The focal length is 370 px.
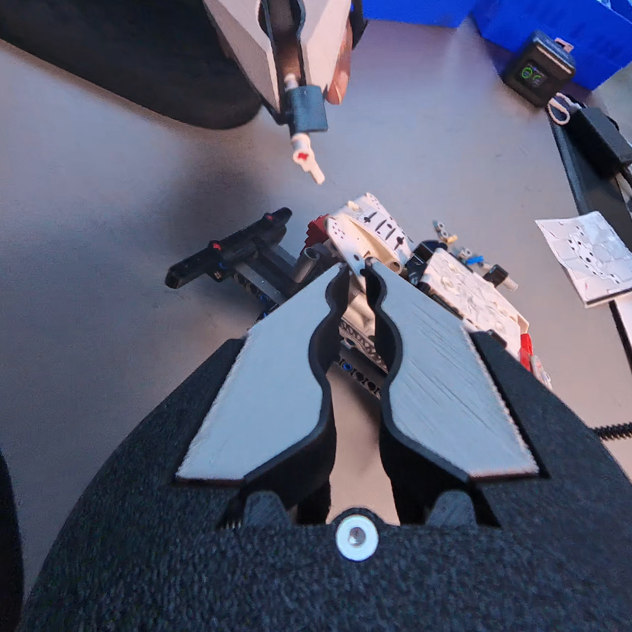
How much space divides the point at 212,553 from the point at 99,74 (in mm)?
297

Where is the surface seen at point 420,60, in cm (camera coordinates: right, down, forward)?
(13.1, -30.8, 41.3)

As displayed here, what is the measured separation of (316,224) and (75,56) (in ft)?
0.658

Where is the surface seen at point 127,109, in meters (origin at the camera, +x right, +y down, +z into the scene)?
(-0.120, -0.139, 0.257)

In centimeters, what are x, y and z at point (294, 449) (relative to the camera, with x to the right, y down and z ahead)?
(-0.3, 2.4, 7.0)

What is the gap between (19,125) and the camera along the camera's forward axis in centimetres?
23.0

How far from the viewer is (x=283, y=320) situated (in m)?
0.104

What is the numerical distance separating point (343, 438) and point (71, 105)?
0.264 m

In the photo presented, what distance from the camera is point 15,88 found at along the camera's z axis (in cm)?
23.8

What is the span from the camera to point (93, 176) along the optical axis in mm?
232

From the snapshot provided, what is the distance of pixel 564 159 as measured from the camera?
1.453 ft

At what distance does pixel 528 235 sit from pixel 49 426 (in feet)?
1.311

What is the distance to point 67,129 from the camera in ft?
0.780

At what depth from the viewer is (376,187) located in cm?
30.4

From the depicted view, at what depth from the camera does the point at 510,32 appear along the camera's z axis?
490mm

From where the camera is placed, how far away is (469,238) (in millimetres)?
318
